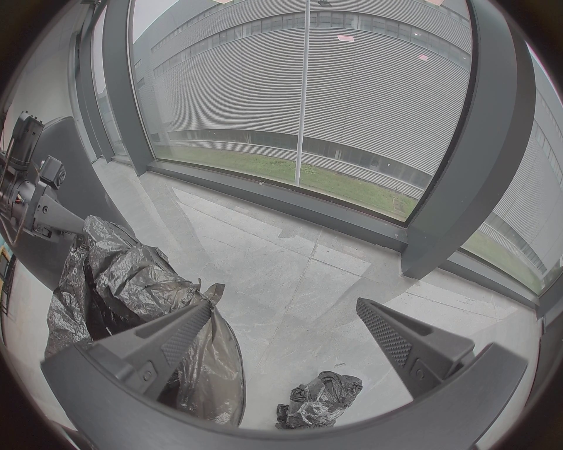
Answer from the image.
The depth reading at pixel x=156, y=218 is 48.9 centimeters.
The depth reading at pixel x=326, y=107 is 31.7 centimeters.
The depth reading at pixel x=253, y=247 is 41.2 centimeters.
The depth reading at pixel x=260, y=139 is 45.5 centimeters.
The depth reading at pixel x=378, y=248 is 40.7 centimeters.
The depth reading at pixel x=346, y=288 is 33.3 centimeters.
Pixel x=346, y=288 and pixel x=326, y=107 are 44.9 centimeters apart.
